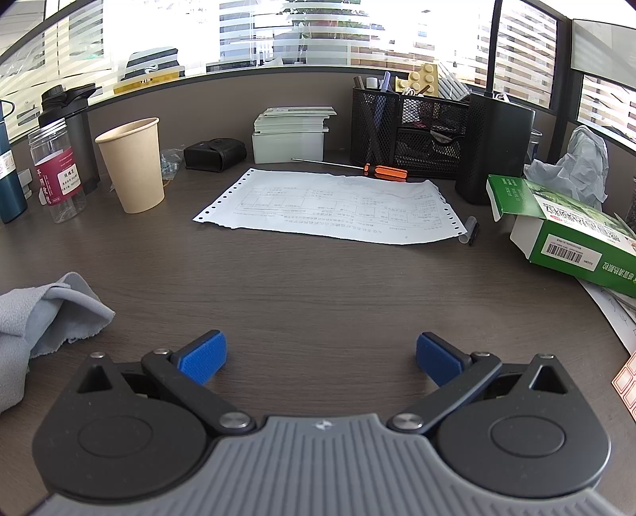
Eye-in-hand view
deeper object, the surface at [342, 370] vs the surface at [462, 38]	The surface at [462, 38].
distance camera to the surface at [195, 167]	37.0 centimetres.
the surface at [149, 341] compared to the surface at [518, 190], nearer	The surface at [149, 341].
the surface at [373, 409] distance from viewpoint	12.5 centimetres.
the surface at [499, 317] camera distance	16.7 centimetres.
